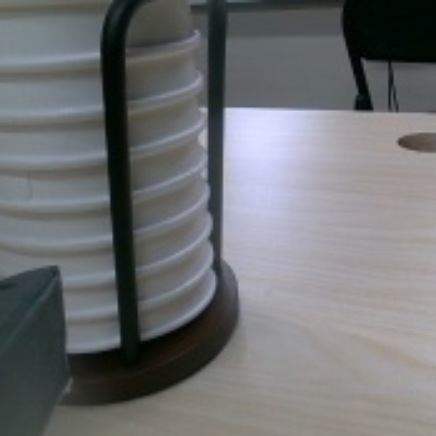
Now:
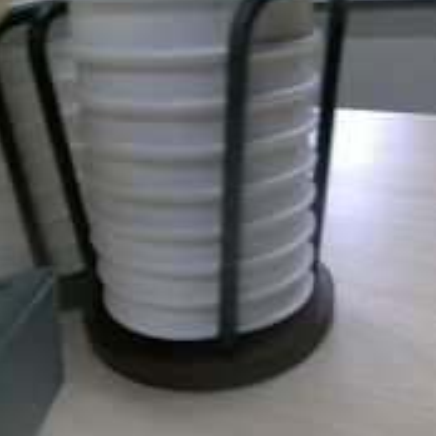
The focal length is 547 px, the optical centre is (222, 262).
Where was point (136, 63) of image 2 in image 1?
[7, 71]
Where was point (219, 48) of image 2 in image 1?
[93, 54]
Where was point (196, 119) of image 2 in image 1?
[76, 126]
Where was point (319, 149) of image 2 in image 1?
[210, 150]
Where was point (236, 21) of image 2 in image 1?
[108, 25]
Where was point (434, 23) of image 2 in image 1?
[327, 22]
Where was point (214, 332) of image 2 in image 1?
[116, 341]
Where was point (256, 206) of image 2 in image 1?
[149, 211]
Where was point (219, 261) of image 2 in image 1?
[114, 270]
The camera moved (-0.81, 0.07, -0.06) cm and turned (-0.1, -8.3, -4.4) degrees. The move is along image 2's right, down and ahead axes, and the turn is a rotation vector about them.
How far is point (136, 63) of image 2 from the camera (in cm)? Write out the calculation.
Same point in image 1: (7, 71)
Lens distortion: small
With the camera's turn undone = (7, 71) rotated by (0.1, 8.3, 4.4) degrees = (108, 66)
Parallax in x = 108 - 136 = -28 px
Pixels from centre = 108 - 222 = -114 px
Depth = (focal length * move right - pixels from centre * move ahead) / parallax = (547 * (-0.81) - (-114) * (-0.06)) / (-28) = (-443.07 - 6.84) / (-28) = -449.91 / (-28) = 16.1 cm
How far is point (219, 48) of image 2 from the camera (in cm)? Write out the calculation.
Same point in image 1: (93, 54)
Lens distortion: small
With the camera's turn undone = (93, 54) rotated by (0.1, 8.3, 4.4) degrees = (190, 51)
Parallax in x = 190 - 219 = -29 px
Pixels from centre = 190 - 222 = -32 px
Depth = (focal length * move right - pixels from centre * move ahead) / parallax = (547 * (-0.81) - (-32) * (-0.06)) / (-29) = (-443.07 - 1.92) / (-29) = -444.99 / (-29) = 15.3 cm
